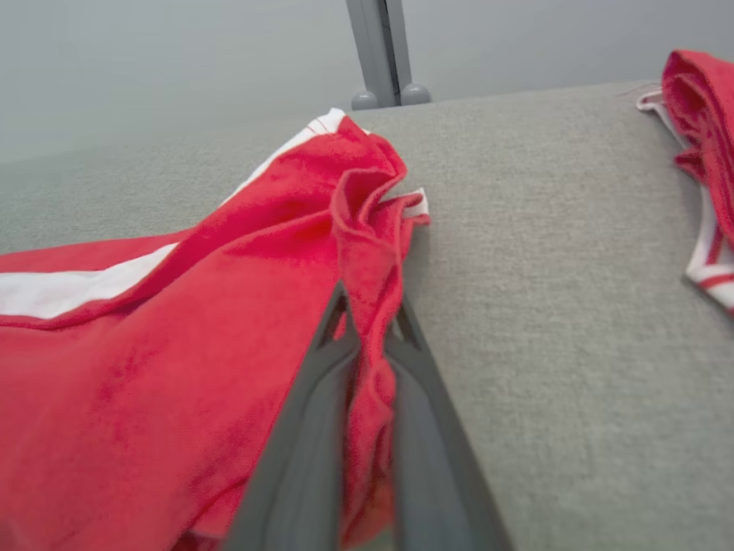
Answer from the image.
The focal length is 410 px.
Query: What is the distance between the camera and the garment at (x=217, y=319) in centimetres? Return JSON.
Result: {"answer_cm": 13.5}
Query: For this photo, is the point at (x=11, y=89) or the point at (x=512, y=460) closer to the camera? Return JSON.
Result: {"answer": "point at (x=512, y=460)"}
